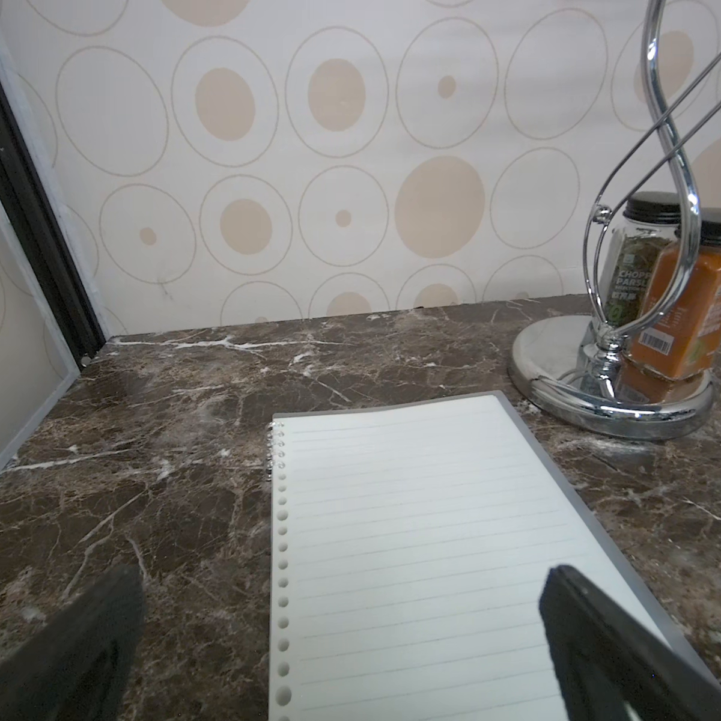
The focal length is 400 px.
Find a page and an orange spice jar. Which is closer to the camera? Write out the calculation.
Page: pixel (427, 521), depth: about 24.0 cm
Orange spice jar: pixel (672, 349), depth: about 29.1 cm
Depths: 24.0 < 29.1
Closer to the camera: page
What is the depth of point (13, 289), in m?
0.418
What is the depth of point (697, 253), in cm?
26.3
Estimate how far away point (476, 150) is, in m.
0.441
